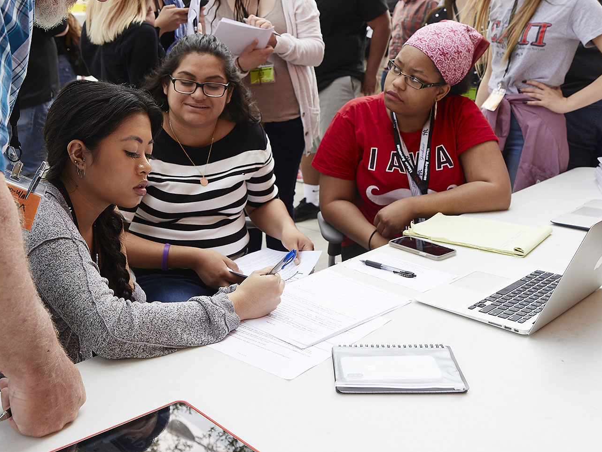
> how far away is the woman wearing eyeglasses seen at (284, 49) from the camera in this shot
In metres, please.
~2.592 metres.
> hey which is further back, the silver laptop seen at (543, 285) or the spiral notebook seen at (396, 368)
The silver laptop.
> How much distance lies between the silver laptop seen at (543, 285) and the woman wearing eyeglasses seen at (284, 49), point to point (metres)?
~1.289 metres.
